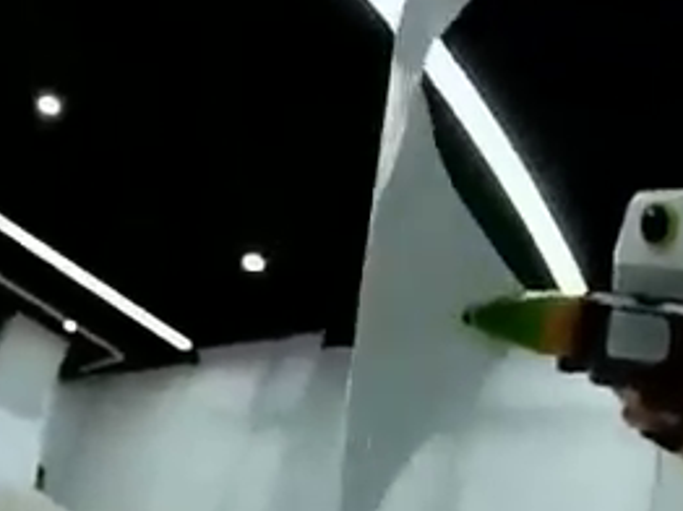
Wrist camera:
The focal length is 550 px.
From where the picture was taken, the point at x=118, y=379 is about 5.97 metres away.
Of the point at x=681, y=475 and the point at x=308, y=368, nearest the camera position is the point at x=681, y=475.
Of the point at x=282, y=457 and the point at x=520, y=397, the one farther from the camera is the point at x=282, y=457.
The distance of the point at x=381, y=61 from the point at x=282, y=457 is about 2.60 metres.
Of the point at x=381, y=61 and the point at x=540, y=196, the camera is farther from the point at x=381, y=61.
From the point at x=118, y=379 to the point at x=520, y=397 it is 4.85 metres.
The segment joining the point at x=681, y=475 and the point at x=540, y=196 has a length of 1.37 metres.
